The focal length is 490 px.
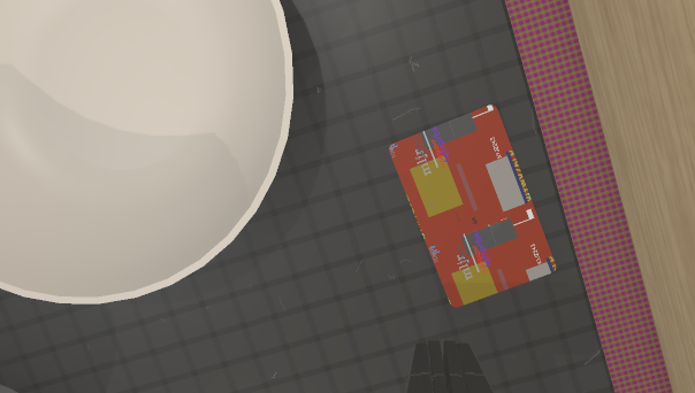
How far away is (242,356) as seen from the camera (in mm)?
255

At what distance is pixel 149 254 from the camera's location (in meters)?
0.224

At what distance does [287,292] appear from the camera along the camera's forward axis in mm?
246

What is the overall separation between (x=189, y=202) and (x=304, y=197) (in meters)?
0.052

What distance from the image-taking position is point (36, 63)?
0.787 feet

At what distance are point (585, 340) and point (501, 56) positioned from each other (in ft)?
0.470

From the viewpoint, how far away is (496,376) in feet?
0.785

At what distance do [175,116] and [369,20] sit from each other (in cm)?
10.2

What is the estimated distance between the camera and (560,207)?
0.223 meters

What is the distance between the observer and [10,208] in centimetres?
23.6

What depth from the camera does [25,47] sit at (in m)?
0.239

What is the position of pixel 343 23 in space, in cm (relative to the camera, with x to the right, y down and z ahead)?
(-0.2, -8.0, 22.2)

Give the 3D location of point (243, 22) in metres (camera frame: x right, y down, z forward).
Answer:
(-0.044, -0.075, 0.211)
